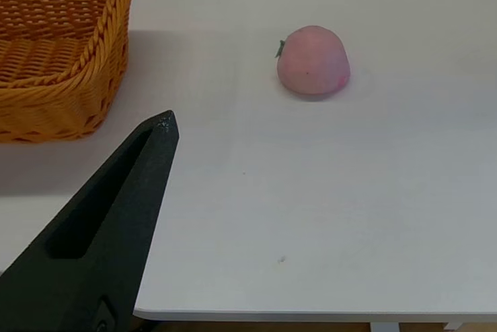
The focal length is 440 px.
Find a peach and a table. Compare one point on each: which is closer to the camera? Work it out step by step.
Peach: at (313, 60), depth ≈ 38.8 cm
Table: at (341, 199), depth ≈ 34.1 cm
Compare the depths: 34.1 < 38.8
Closer: table
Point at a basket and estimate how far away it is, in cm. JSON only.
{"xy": [5, 98], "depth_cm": 30.7}
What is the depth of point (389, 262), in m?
0.307
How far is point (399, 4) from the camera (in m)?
0.509
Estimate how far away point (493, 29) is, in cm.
47.8
